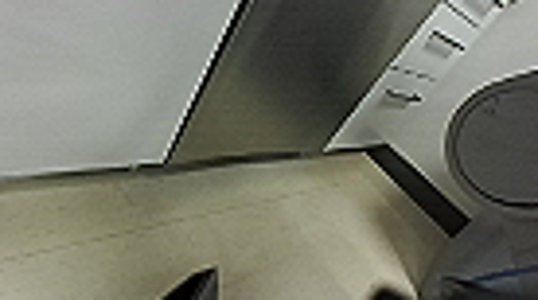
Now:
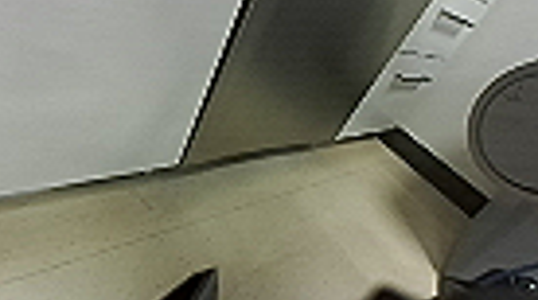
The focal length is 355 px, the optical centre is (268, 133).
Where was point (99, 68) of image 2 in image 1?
[92, 58]
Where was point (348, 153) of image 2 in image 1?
[336, 166]
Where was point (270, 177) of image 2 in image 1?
[256, 182]
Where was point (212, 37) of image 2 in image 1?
[206, 39]
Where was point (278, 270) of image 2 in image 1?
[256, 275]
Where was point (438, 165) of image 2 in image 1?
[424, 184]
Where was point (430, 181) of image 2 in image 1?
[415, 199]
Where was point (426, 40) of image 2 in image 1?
[418, 60]
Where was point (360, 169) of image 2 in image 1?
[346, 182]
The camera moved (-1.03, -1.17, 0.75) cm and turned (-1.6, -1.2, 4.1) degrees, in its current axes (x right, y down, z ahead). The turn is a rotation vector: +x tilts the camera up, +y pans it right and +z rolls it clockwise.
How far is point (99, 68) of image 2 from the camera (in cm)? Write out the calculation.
Match in image 1: (92, 58)
Lens distortion: small
Corrected for the turn = (92, 58) rotated by (1.6, 1.2, -4.1) degrees = (95, 61)
Shift in y = 61 − 68 = -7 px, too small to triangulate
Depth by eye ≈ 54.5 cm
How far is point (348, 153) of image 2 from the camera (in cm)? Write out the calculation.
Match in image 1: (336, 166)
Lens distortion: small
Corrected for the turn = (336, 166) rotated by (1.6, 1.2, -4.1) degrees = (345, 151)
Shift in x = 345 − 348 = -3 px, too small to triangulate
Depth by eye ≈ 148.2 cm
